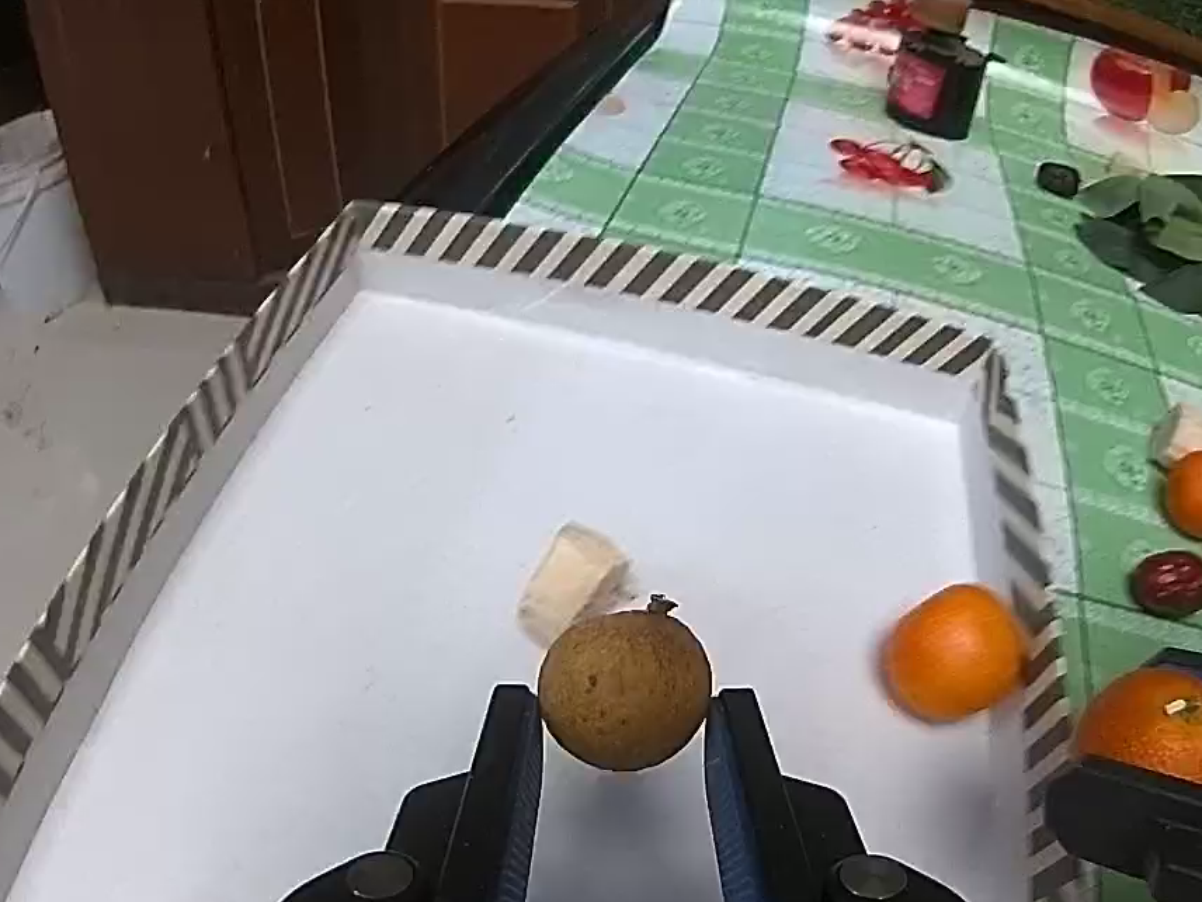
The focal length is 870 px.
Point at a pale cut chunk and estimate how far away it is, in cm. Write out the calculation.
Location: (575, 578)
Endpoints: (517, 609), (622, 550)
Size in the image = √((622 − 517)² + (609 − 550)²) = 120 px
Actual size ≈ 2.8 cm
Depth = focal length × actual size / size in the image = 870 × 2.8 / 120 = 20.3 cm
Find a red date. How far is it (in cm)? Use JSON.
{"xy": [1174, 580], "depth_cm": 22.9}
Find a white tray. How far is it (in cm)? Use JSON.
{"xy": [701, 381], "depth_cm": 28.3}
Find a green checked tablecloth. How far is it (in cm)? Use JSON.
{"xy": [1094, 381], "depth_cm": 31.4}
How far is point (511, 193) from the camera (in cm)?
36.3
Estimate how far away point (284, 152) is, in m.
1.317
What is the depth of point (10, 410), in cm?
131.0
